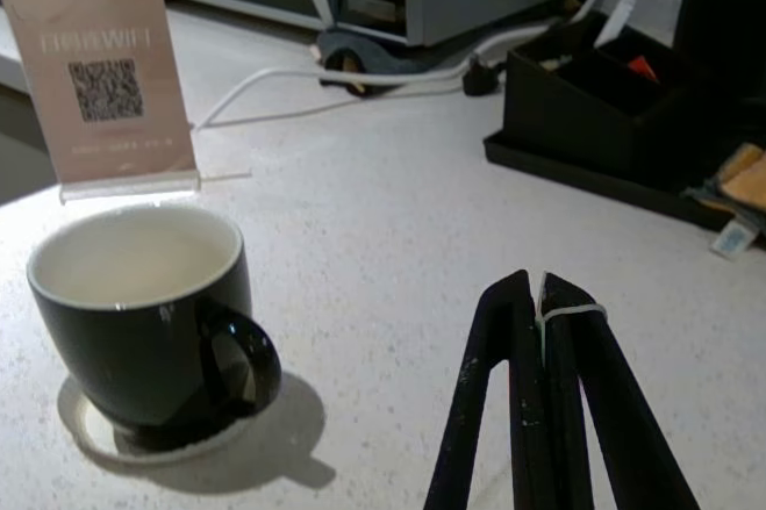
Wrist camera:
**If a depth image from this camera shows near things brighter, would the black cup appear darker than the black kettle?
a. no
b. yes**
a.

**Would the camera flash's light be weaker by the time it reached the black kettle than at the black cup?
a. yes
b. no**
a.

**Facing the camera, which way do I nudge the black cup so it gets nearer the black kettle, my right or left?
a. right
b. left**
b.

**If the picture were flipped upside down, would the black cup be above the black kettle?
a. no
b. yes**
b.

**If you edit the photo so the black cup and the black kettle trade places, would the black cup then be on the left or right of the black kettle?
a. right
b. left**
a.

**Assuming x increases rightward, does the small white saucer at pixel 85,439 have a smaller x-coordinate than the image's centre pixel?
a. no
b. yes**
b.

